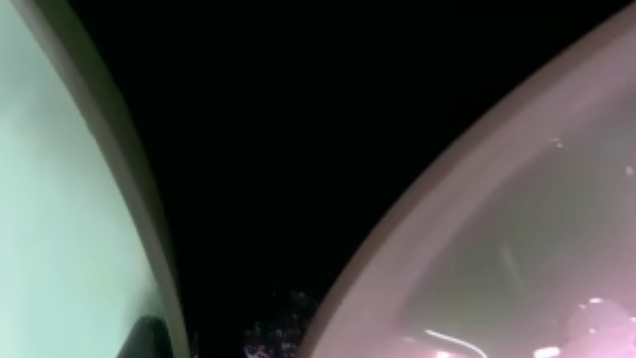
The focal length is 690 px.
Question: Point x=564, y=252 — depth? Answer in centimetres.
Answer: about 8.7 centimetres

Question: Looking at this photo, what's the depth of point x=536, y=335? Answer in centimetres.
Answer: about 9.3 centimetres

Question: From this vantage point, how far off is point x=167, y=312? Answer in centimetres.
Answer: about 8.9 centimetres

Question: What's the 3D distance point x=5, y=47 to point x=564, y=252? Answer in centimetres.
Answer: about 6.9 centimetres

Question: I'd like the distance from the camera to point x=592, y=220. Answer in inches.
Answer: about 3.3 inches

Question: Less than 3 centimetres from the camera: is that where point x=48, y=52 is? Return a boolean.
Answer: false

